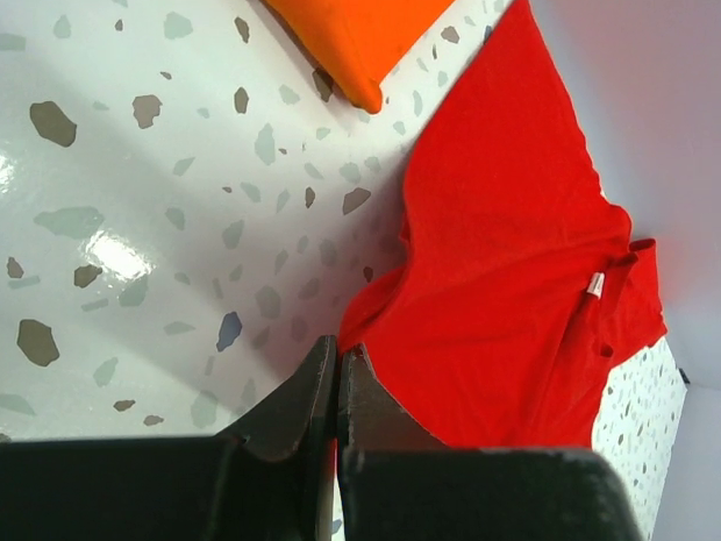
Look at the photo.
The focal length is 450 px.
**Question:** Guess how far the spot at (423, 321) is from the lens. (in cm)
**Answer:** 33.5 cm.

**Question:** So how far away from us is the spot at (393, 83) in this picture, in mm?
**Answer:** 316 mm.

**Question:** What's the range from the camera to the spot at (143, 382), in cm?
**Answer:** 21.6 cm.

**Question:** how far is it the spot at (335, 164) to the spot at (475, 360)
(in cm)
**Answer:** 20.5 cm.

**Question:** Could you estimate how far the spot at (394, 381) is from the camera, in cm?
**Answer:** 32.3 cm.

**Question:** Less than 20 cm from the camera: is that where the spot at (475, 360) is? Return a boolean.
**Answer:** False

